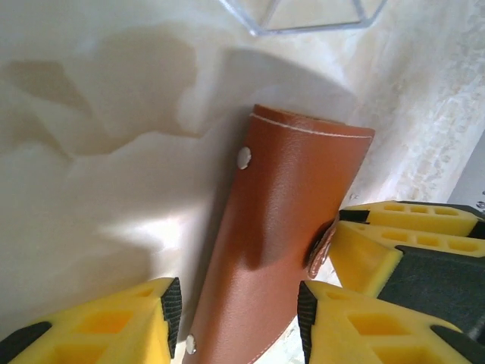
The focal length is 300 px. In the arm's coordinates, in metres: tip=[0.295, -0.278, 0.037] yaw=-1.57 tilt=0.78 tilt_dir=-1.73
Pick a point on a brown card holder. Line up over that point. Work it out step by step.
Brown card holder: at (280, 204)
Going straight down, the gripper lands at: (230, 285)
Error right in the image ≈ 0.016 m
Error up in the image ≈ 0.027 m
Image right, in the arm's axes = (cos(yaw), sin(yaw)) = (cos(-1.57), sin(-1.57)) = (0.001, -1.000)
Image up, in the arm's axes = (-sin(yaw), cos(yaw)) = (1.000, 0.001)
Move = error right * image right + error up * image up = 0.016 * (0.001, -1.000) + 0.027 * (1.000, 0.001) = (0.027, -0.016) m
Target = tip + move = (0.295, -0.278) + (0.027, -0.016) = (0.322, -0.294) m
Distance to move = sqrt(0.027^2 + (-0.016)^2) = 0.031 m
Already lined up (within 0.02 m)? 0.031 >= 0.02, so no
